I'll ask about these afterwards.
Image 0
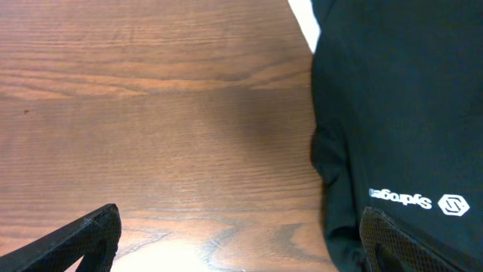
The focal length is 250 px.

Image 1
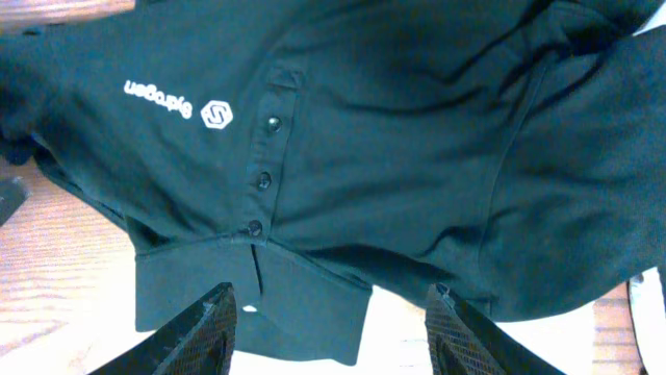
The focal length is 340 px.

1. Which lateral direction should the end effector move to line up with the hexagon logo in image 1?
Left.
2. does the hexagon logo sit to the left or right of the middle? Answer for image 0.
Right.
